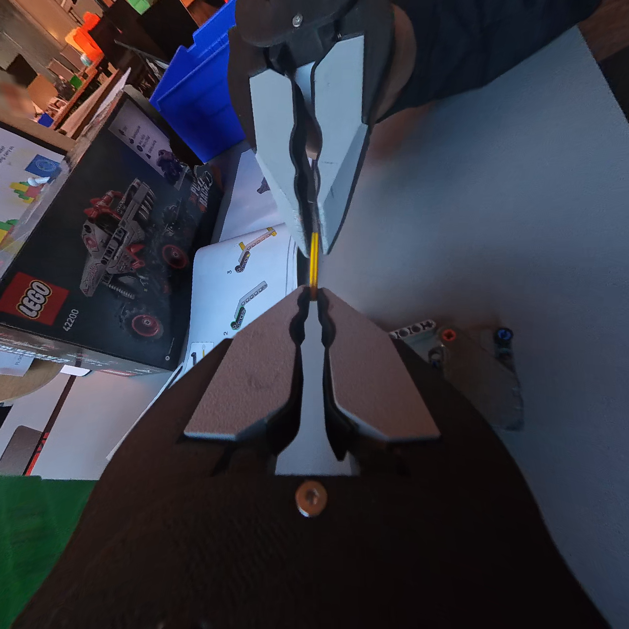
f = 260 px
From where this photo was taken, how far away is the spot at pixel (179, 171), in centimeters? 31.8
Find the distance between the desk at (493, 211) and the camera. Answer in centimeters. 18.2
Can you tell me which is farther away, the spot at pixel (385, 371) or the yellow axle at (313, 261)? yellow axle at (313, 261)
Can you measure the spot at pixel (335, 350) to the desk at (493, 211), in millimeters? 170
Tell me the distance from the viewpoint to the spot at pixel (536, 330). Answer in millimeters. 144
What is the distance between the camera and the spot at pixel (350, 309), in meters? 0.112
